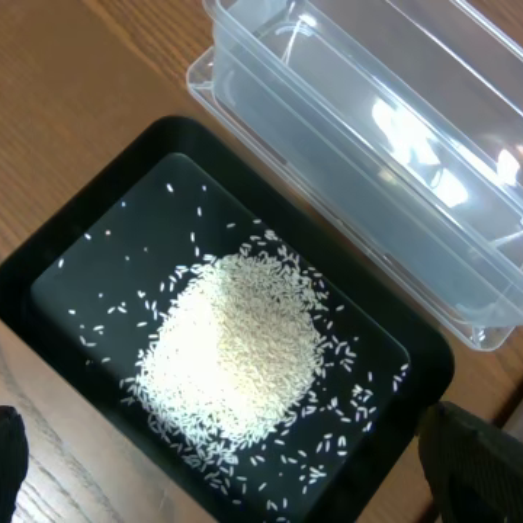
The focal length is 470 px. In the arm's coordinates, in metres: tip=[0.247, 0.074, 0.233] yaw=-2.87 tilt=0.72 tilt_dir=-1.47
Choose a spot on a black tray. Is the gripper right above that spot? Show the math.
Black tray: pixel (140, 202)
Going straight down, the gripper lands at: (166, 395)
Gap right in the picture ≈ -0.025 m
Gap up in the picture ≈ 0.140 m
Picture right, in the arm's axes = (cos(yaw), sin(yaw)) = (cos(-2.87), sin(-2.87)) = (-0.963, -0.268)
Picture up, in the arm's axes = (-sin(yaw), cos(yaw)) = (0.268, -0.963)
Move = gap right × picture right + gap up × picture up = -0.025 × (-0.963, -0.268) + 0.140 × (0.268, -0.963) = (0.062, -0.128) m
Goal = tip + move = (0.247, 0.074) + (0.062, -0.128) = (0.309, -0.054) m
Distance to move = √(0.062² + (-0.128)²) = 0.142 m
Lined up (within 0.02 m)? 0.142 ≥ 0.02, so no
